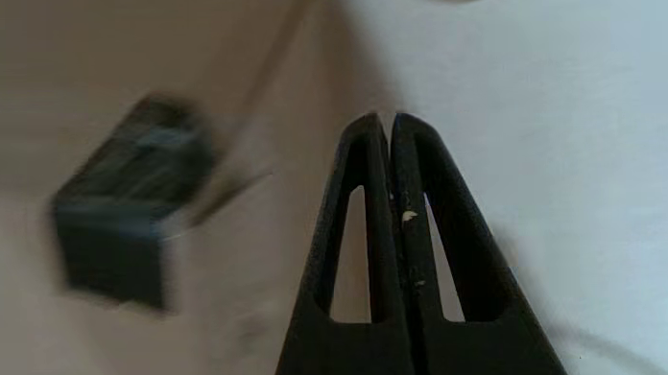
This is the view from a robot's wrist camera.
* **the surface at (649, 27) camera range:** 0.188 m
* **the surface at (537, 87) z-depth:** 0.216 m
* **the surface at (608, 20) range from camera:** 0.190 m
